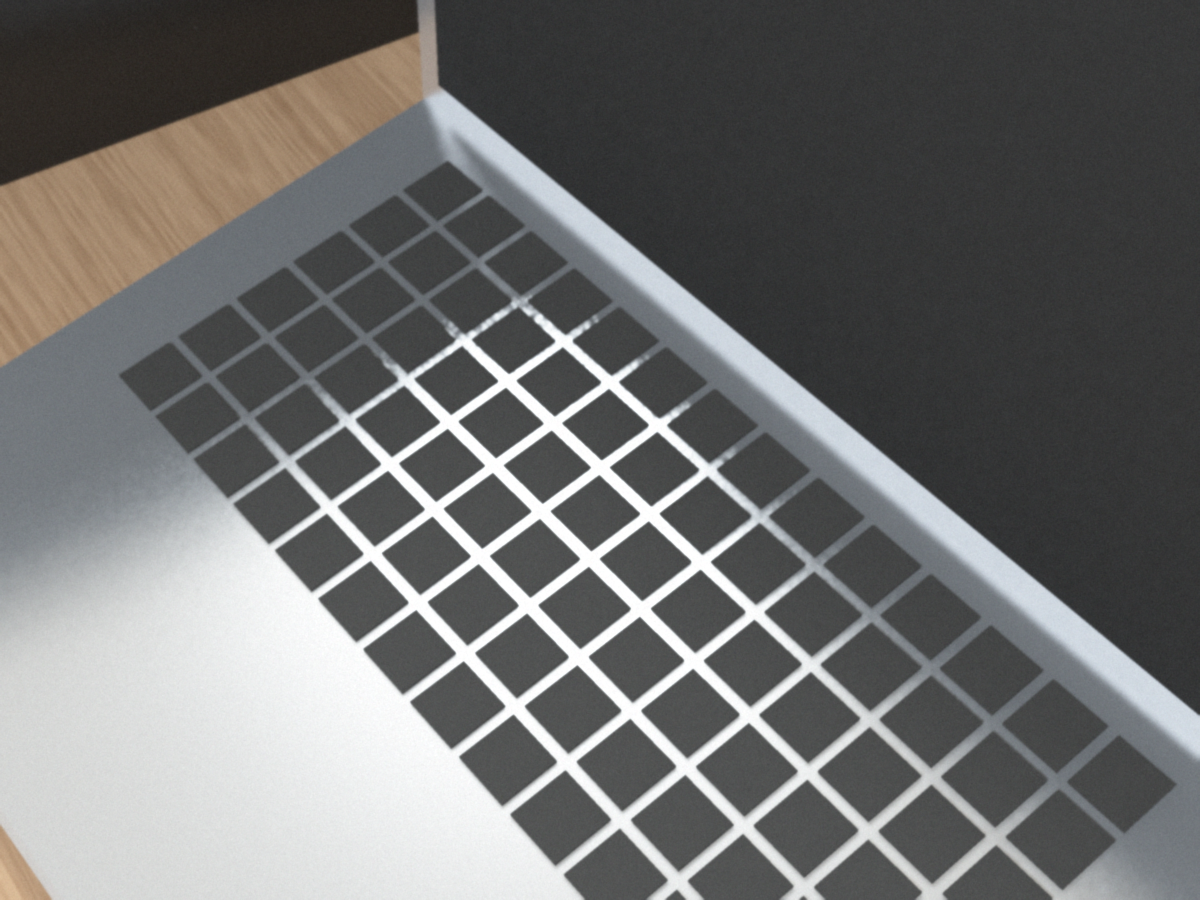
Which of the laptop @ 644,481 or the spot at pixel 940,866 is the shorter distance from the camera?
The spot at pixel 940,866 is in front.
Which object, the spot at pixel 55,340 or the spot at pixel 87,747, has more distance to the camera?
Probably the spot at pixel 55,340.
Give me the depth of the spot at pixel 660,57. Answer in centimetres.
44.8 cm or so.
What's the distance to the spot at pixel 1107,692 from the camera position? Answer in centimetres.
Depth: 41.9 cm.
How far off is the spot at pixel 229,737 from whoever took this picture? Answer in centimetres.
Around 43.5 cm.
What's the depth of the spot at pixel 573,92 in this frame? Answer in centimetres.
Looks like 48.7 cm.
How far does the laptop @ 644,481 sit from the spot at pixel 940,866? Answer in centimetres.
Estimated: 12.0 cm.
